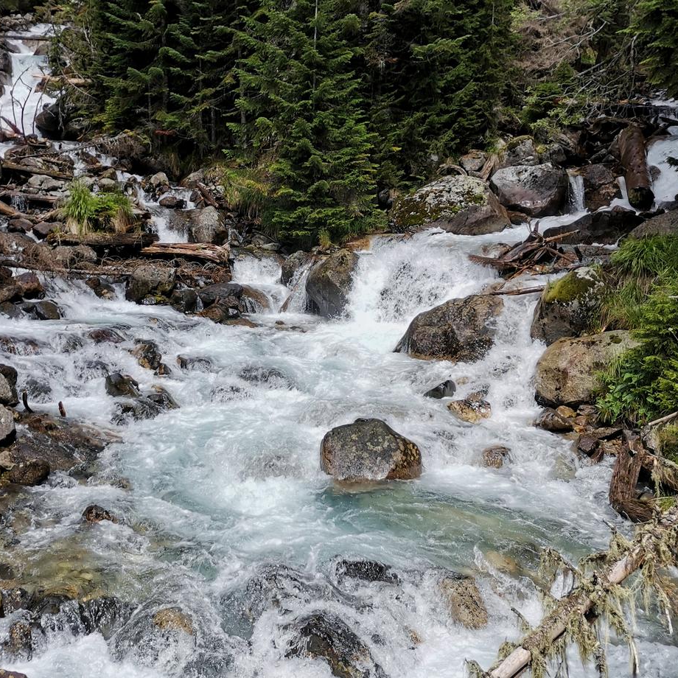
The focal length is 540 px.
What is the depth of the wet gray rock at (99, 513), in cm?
631.2
